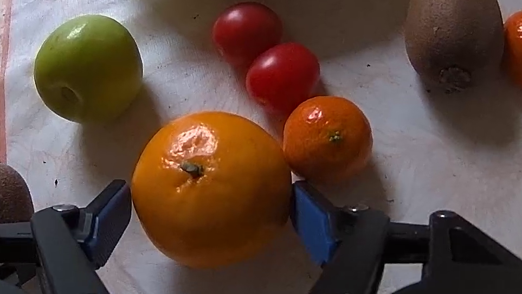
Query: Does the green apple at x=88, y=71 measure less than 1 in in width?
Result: no
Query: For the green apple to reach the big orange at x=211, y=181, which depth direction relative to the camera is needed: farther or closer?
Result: closer
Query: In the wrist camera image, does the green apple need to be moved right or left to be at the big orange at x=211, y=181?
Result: right
